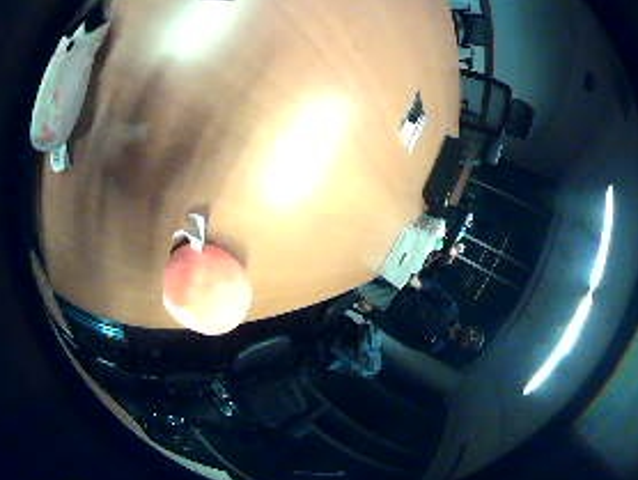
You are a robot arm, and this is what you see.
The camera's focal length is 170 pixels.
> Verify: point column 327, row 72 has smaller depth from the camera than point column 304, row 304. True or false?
True.
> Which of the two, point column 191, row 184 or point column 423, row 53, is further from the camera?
Point column 423, row 53.
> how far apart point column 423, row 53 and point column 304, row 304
87.7 cm.
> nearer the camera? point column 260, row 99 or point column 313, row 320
Point column 260, row 99.
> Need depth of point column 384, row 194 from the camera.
51.9 cm.
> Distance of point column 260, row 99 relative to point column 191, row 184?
13.3 cm.
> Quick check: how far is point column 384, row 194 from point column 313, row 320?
203.1 cm.
